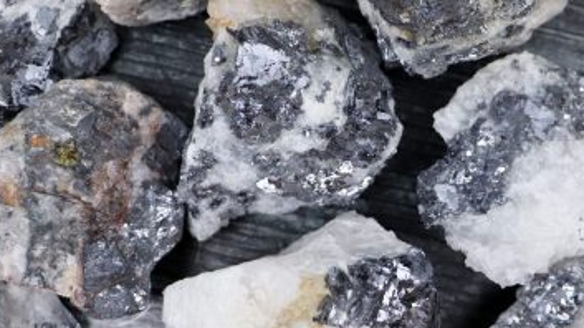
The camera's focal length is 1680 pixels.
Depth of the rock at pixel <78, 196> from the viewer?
Around 0.285 m.
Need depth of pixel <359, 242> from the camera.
That's 0.286 m.
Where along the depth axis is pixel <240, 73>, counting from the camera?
Around 0.278 m.
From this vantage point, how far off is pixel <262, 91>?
0.279 m or so.
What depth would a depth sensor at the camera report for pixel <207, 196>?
I'd say 0.291 m.
